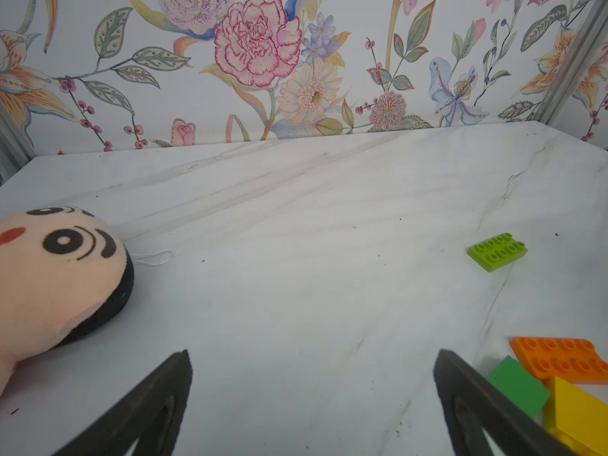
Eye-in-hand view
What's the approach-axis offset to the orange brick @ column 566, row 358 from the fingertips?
roughly 7.8 centimeters
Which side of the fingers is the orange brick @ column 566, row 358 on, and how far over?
right: 20.8 centimeters
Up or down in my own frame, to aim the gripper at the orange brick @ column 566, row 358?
down
